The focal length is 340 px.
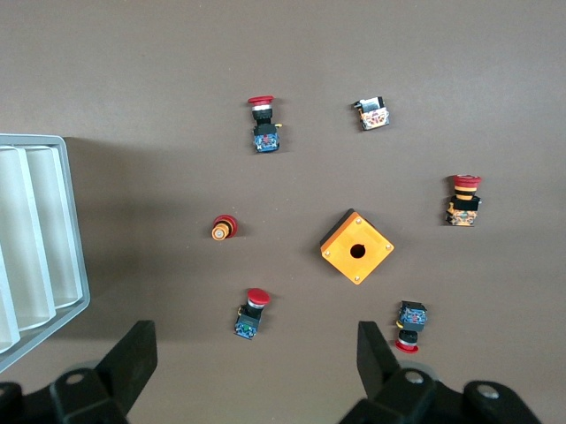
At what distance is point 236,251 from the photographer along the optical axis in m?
0.56

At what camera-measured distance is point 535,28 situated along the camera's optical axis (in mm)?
477

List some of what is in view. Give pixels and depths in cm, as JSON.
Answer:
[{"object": "white tray", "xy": [36, 248], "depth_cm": 48.1}]

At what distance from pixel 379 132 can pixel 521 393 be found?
1.714 ft

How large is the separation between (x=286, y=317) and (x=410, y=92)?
1.337 feet

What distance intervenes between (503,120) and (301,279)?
392 millimetres

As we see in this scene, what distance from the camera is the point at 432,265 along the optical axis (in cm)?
55.5

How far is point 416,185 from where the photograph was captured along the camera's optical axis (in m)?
0.53

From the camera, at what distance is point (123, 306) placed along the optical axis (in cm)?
59.0

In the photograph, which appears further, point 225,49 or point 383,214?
point 383,214

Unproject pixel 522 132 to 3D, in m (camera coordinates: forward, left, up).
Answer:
(0.506, -0.353, 0.125)

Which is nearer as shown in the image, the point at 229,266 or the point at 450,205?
the point at 450,205

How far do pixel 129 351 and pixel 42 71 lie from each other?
1.847 ft

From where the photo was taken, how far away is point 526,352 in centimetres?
58.1

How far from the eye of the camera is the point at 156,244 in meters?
0.56

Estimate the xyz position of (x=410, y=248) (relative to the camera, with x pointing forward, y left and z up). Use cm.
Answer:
(55.0, -20.1, -5.3)

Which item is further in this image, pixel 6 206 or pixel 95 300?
pixel 95 300

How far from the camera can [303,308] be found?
578 millimetres
